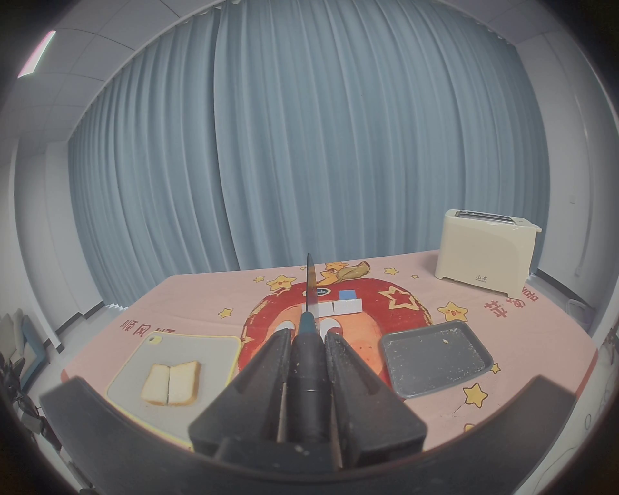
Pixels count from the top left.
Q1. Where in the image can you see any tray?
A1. [431, 357]

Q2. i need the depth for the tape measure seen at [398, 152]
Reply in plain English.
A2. I can't tell, because I don't see any tape measure.

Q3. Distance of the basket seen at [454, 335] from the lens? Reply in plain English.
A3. I don't see any basket in this image.

